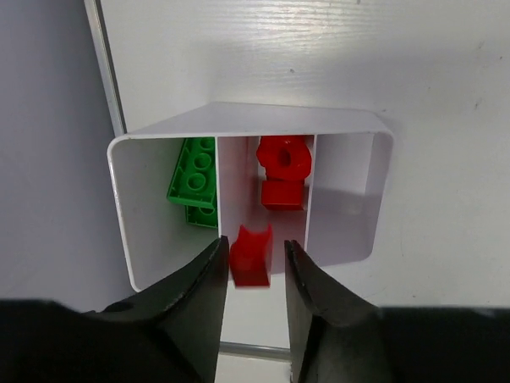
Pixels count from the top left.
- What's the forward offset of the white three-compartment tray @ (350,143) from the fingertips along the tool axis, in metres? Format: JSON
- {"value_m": 0.131}
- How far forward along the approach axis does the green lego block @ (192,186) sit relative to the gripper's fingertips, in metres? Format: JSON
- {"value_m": 0.074}
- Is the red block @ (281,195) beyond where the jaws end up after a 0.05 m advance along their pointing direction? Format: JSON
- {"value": true}
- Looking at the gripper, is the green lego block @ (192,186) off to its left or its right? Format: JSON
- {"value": "left"}
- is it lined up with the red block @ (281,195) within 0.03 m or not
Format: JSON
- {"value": false}
